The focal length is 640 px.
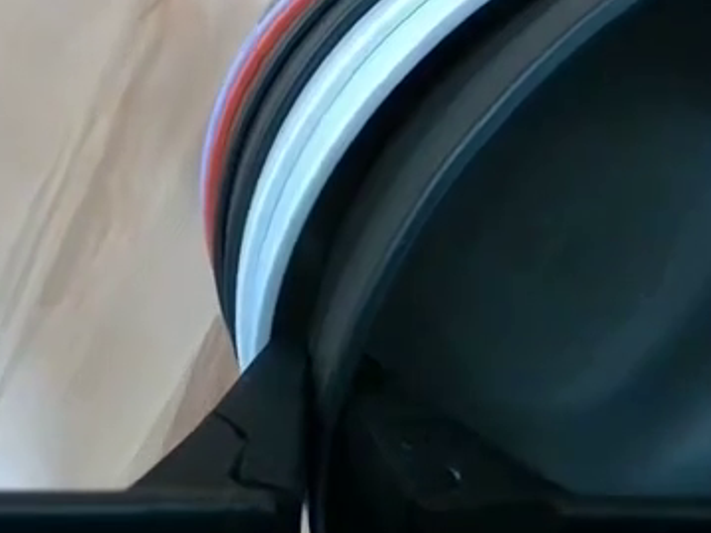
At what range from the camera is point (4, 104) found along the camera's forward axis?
220mm

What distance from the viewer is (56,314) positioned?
0.25 metres

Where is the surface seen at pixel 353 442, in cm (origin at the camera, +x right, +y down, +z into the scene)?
(-0.1, 2.1, 7.9)

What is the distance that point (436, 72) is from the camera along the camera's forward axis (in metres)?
0.09

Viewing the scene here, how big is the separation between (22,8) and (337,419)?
0.674ft

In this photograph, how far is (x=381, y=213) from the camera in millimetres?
86

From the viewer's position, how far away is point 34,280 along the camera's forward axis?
24.5 cm

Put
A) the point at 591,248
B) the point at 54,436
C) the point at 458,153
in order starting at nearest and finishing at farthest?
the point at 458,153, the point at 591,248, the point at 54,436

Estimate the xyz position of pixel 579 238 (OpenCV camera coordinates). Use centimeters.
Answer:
(4.5, -0.6, 13.8)

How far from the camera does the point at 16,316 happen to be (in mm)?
248

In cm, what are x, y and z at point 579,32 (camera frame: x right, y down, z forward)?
(2.5, -2.6, 7.5)

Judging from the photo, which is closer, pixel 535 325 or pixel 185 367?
pixel 535 325

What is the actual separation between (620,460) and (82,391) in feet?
0.70

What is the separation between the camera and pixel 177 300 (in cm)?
26.7

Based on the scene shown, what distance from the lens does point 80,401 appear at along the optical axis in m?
0.27

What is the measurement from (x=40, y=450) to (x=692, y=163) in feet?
0.88

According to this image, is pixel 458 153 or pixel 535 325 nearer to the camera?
pixel 458 153

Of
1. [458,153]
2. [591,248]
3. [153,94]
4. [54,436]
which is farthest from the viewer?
[54,436]

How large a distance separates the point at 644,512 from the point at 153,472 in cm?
4.2

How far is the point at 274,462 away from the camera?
6.4cm

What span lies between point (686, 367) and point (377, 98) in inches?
4.09

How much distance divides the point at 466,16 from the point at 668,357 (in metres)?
0.10

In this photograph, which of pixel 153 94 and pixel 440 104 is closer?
pixel 440 104
